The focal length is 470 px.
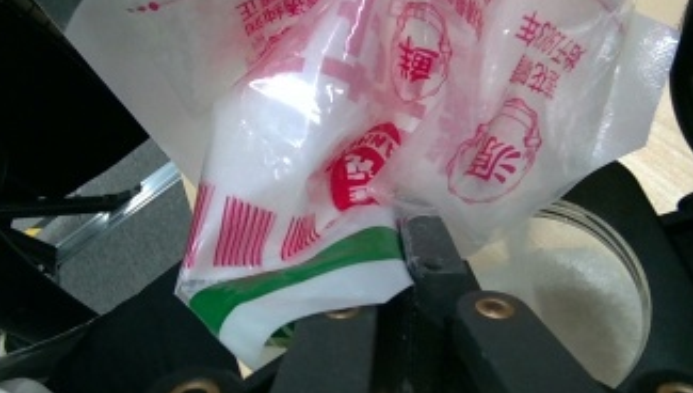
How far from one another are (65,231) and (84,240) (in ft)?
0.302

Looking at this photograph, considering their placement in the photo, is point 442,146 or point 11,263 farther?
point 11,263

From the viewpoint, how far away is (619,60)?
11.7 centimetres

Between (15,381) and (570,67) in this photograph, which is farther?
(15,381)

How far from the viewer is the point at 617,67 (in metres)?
0.118

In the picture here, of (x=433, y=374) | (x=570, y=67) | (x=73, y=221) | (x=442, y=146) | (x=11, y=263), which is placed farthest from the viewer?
(x=73, y=221)

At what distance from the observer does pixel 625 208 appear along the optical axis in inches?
4.40

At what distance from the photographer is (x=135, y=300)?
40.5cm

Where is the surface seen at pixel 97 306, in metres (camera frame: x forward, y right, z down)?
(1.230, -0.666, 0.294)

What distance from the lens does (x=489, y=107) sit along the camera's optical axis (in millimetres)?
119

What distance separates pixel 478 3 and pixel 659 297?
0.261 feet

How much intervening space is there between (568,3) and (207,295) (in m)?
0.107

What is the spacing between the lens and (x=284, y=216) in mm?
87

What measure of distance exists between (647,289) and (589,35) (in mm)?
63

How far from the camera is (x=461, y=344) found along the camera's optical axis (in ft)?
0.224

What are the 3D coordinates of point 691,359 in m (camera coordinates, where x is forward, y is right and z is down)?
(0.091, 0.069, 0.033)

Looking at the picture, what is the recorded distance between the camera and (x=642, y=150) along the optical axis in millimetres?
200

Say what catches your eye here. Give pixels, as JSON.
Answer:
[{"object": "bag", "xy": [367, 109]}, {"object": "round clear container", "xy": [583, 293]}]
